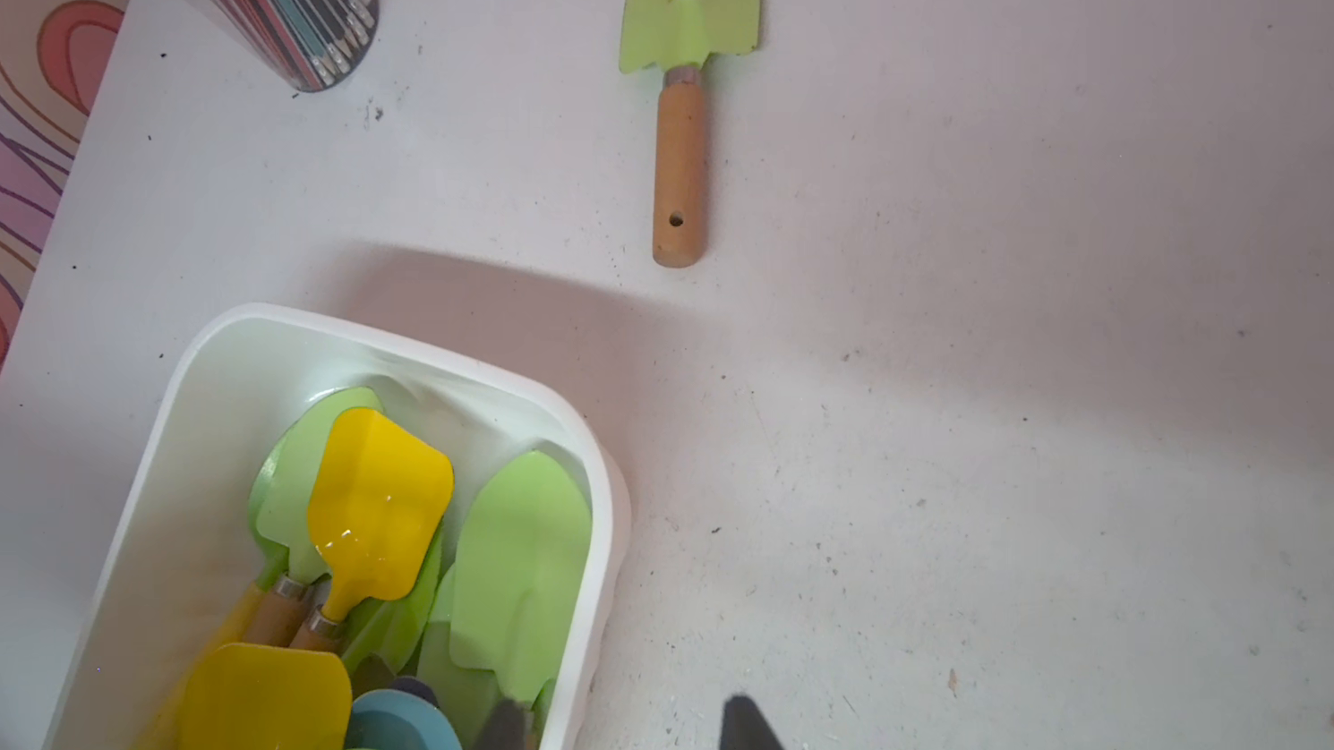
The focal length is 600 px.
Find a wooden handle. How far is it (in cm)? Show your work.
Position in the image: (680, 135)
Endpoints: (679, 67), (679, 267)
Span in pixels = 267 - 67 = 200 px
Real span: about 9.1 cm
Depth = focal length * real span / span in pixels = 600 * 9.1 / 200 = 27.3 cm
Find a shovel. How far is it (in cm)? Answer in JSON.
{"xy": [692, 1], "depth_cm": 30.1}
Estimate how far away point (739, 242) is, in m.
0.287
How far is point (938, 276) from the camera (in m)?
0.254
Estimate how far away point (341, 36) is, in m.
0.383
